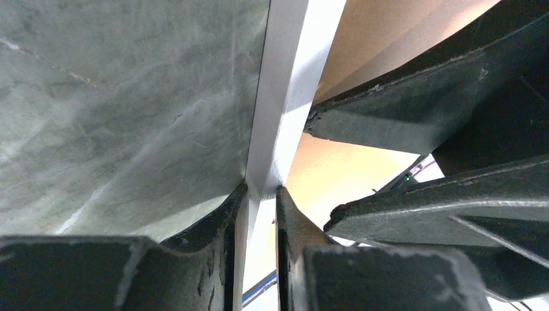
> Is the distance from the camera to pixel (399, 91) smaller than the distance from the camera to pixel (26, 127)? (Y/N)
N.
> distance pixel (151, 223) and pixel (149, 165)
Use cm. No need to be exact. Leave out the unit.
4
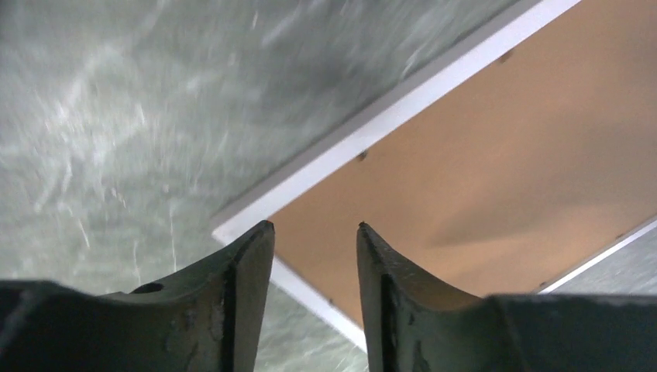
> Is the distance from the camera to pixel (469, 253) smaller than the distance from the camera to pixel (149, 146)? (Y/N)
N.
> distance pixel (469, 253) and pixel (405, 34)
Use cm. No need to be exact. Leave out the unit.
21
